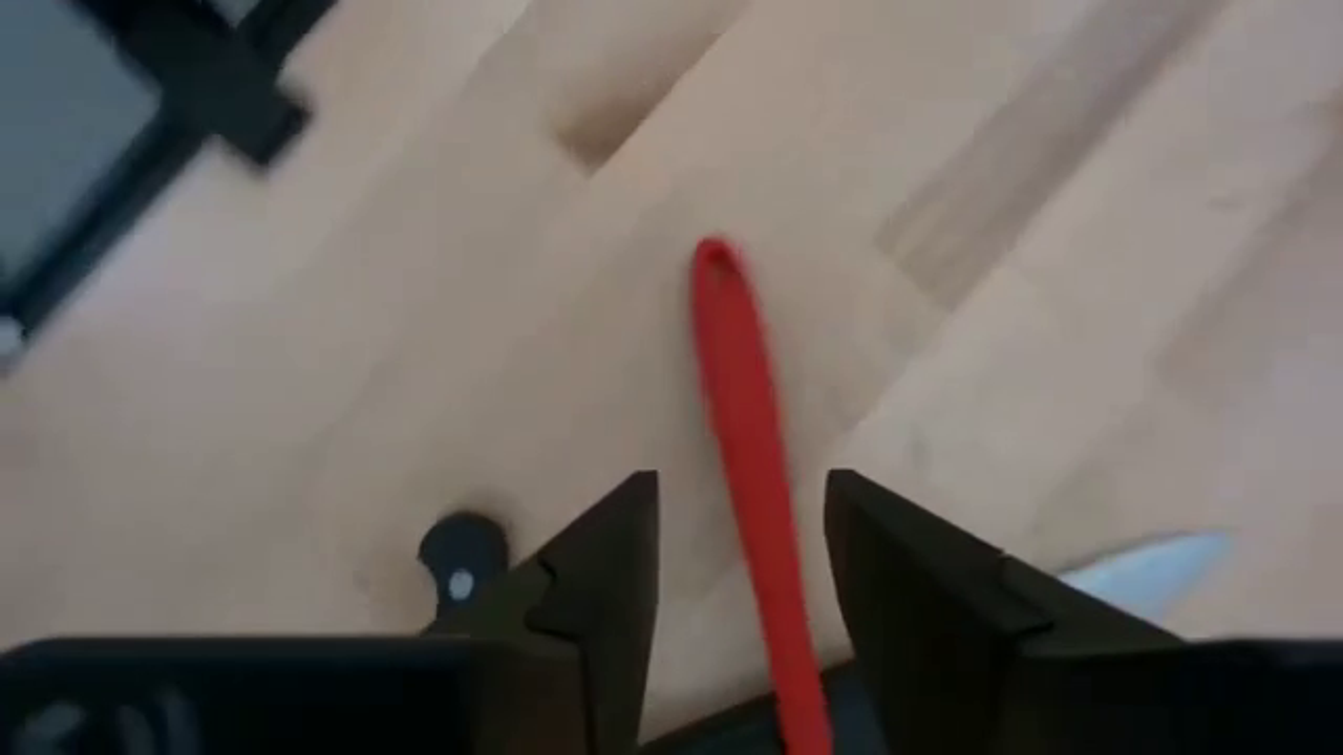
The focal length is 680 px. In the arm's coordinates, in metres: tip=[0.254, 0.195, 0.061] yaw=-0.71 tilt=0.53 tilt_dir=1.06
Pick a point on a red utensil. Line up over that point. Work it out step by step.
Red utensil: at (735, 378)
Spot straight below the gripper: (743, 495)
Gap right in the picture: about -0.001 m
Gap up in the picture: about 0.027 m
Picture right, in the arm's axes = (cos(yaw), sin(yaw)) = (cos(-0.71), sin(-0.71)) = (0.758, -0.652)
Picture up, in the arm's axes = (-sin(yaw), cos(yaw)) = (0.652, 0.758)
Move = gap right * picture right + gap up * picture up = -0.001 * (0.758, -0.652) + 0.027 * (0.652, 0.758) = (0.017, 0.021) m
Target = tip + move = (0.254, 0.195) + (0.017, 0.021) = (0.271, 0.216) m
Length of the move = sqrt(0.017^2 + 0.021^2) = 0.027 m
Lined up before moving (within 0.02 m)? 0.027 >= 0.02, so no
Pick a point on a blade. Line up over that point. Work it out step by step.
Blade: at (1140, 577)
Spot straight below the gripper: (743, 495)
Gap right in the picture: about 0.094 m
Gap up in the picture: about -0.020 m
Picture right, in the arm's axes = (cos(yaw), sin(yaw)) = (cos(-0.71), sin(-0.71)) = (0.758, -0.652)
Picture up, in the arm's axes = (-sin(yaw), cos(yaw)) = (0.652, 0.758)
Move = gap right * picture right + gap up * picture up = 0.094 * (0.758, -0.652) + (-0.020) * (0.652, 0.758) = (0.058, -0.076) m
Target = tip + move = (0.254, 0.195) + (0.058, -0.076) = (0.312, 0.119) m
Length of the move = sqrt(0.058^2 + (-0.076)^2) = 0.096 m
Lined up before moving (within 0.02 m)? 0.096 >= 0.02, so no
